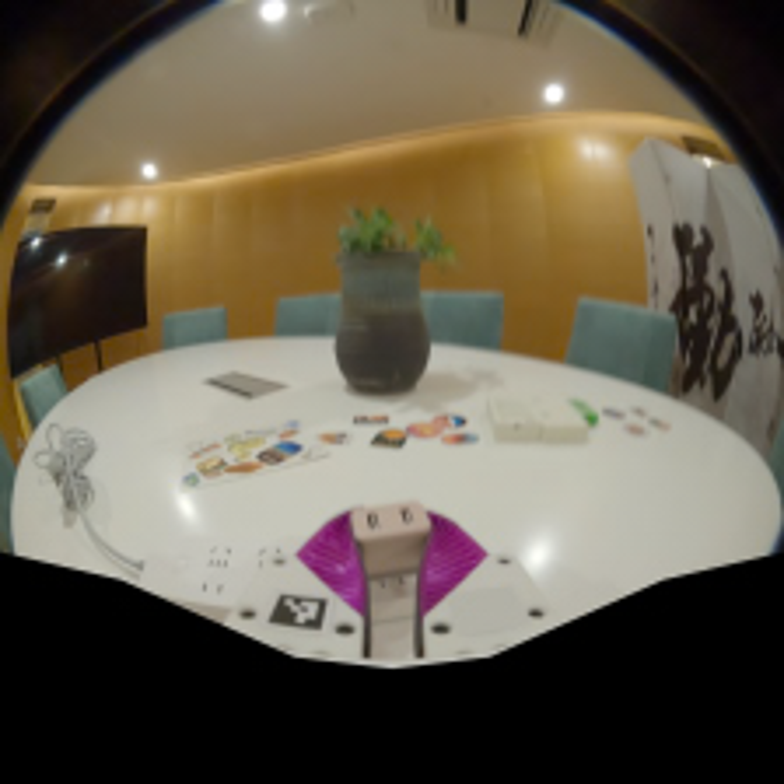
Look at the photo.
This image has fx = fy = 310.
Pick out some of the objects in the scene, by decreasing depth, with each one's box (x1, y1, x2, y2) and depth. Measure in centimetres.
- teal chair: [273, 294, 340, 336]; 172.3 cm
- teal chair: [164, 308, 228, 350]; 165.9 cm
- teal chair: [420, 290, 504, 350]; 147.1 cm
- teal chair: [567, 298, 676, 392]; 96.0 cm
- gray flat notebook: [206, 371, 284, 399]; 73.9 cm
- dark ceramic vase: [336, 252, 430, 392]; 56.4 cm
- green plant: [340, 206, 455, 270]; 51.4 cm
- colorful sticker: [406, 420, 444, 438]; 46.9 cm
- colorful sticker: [371, 430, 406, 448]; 43.9 cm

